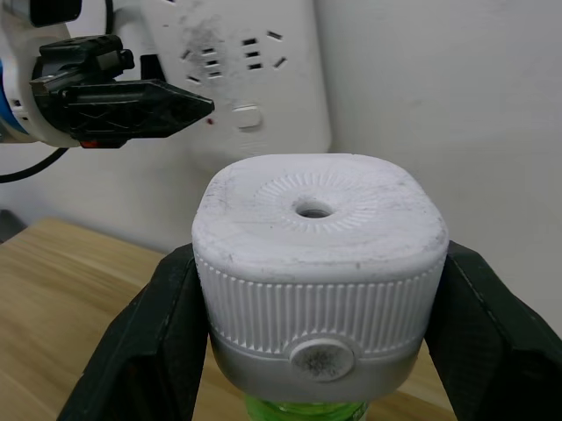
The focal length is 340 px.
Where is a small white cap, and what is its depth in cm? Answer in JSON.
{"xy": [320, 249], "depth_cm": 6.4}
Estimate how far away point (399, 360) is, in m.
0.074
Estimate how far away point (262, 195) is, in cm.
8.7
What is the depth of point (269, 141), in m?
0.215
